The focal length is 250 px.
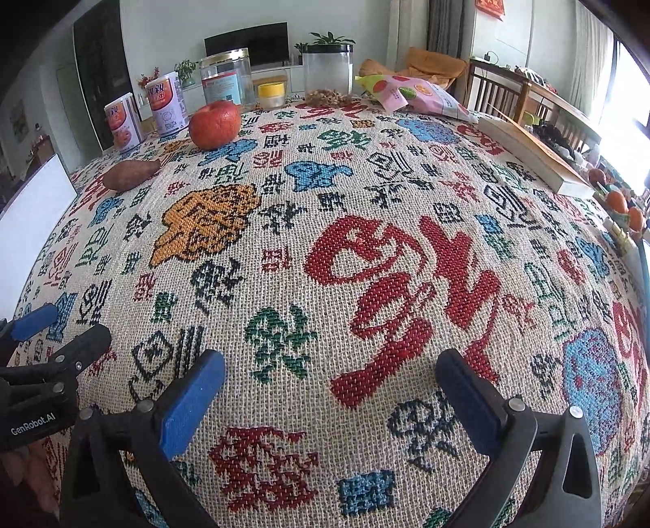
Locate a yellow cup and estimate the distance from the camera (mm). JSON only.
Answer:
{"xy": [271, 94], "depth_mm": 320}

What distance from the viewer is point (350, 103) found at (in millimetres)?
352

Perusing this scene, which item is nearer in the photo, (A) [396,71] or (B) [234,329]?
(B) [234,329]

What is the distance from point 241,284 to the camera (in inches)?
5.31

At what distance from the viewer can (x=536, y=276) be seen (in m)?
0.134

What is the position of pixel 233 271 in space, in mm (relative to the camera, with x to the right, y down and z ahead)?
(-56, -5, 141)

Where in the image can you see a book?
(536, 159)

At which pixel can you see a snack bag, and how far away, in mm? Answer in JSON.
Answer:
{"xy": [410, 95], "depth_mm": 294}

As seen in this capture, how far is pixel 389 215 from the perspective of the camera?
167 mm

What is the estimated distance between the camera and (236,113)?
0.230m

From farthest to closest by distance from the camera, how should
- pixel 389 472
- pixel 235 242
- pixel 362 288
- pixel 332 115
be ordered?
pixel 332 115
pixel 235 242
pixel 362 288
pixel 389 472

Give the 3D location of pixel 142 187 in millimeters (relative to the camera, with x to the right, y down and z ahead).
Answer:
(-216, -107, 217)

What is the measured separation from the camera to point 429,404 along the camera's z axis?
9.5 centimetres

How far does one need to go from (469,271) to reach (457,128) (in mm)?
305

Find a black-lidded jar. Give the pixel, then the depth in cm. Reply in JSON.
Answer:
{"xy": [327, 68], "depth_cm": 29.1}

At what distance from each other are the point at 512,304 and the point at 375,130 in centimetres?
25.4

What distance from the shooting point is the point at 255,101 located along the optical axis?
354 mm

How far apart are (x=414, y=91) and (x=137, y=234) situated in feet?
1.361

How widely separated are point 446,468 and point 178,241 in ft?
0.686

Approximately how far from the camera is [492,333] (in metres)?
0.113

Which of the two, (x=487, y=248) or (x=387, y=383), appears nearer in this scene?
(x=387, y=383)
